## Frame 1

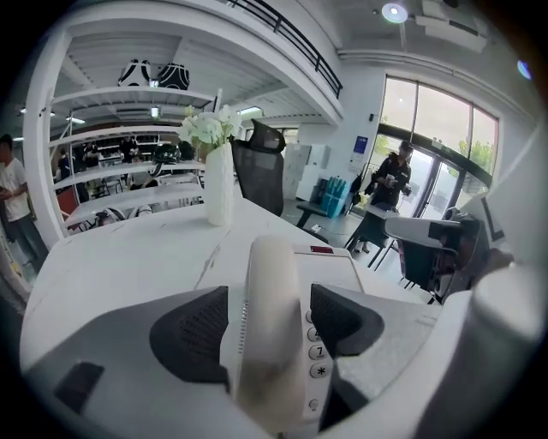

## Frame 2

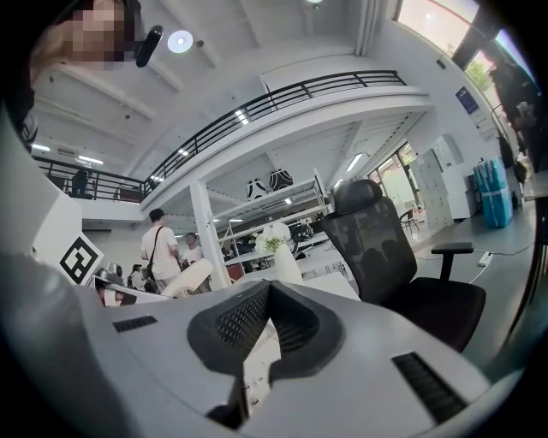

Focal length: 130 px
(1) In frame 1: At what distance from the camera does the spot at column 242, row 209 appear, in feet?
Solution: 1.4 ft
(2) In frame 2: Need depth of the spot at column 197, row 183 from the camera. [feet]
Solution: 7.3 ft
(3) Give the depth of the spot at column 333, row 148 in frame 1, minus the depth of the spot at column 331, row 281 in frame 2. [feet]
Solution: 9.1 ft
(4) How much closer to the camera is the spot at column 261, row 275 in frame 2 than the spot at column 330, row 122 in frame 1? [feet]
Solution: 2.2 ft
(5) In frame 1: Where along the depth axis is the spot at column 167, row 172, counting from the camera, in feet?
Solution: 5.7 ft
